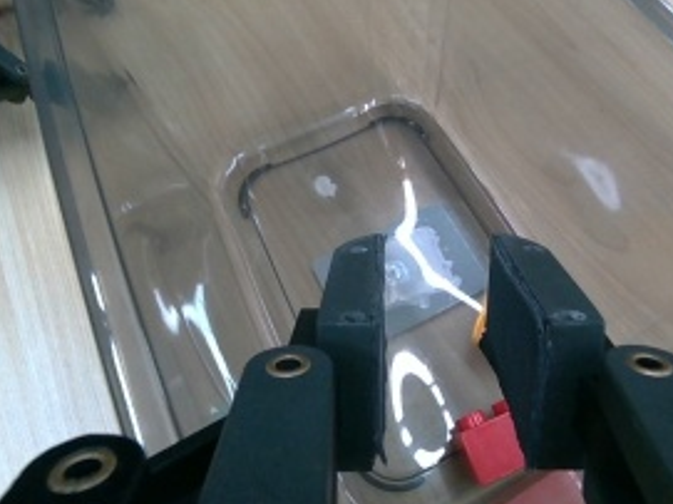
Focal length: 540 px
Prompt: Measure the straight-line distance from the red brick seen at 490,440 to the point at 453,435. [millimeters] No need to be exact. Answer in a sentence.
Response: The red brick seen at 490,440 and the point at 453,435 are 37 mm apart.

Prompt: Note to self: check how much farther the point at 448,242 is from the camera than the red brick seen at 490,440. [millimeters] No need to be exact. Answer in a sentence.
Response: The point at 448,242 sits deeper in the scene than the red brick seen at 490,440, by 71 mm.

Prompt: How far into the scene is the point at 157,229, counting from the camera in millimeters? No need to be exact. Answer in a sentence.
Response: Along the camera's viewing axis, the point at 157,229 is 278 mm out.

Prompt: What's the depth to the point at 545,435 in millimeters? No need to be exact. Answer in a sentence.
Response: The estimated depth of the point at 545,435 from the camera is 76 mm.

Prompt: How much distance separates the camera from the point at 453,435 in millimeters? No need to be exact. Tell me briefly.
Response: The scene depth at the point at 453,435 is 218 mm.

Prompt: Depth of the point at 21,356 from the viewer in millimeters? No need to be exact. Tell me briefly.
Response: The point at 21,356 sits 260 mm from the camera.

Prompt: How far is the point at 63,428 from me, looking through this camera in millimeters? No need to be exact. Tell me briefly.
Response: The scene depth at the point at 63,428 is 242 mm.

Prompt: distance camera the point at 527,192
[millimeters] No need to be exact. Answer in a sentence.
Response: From the look of it, the point at 527,192 is 263 mm from the camera.

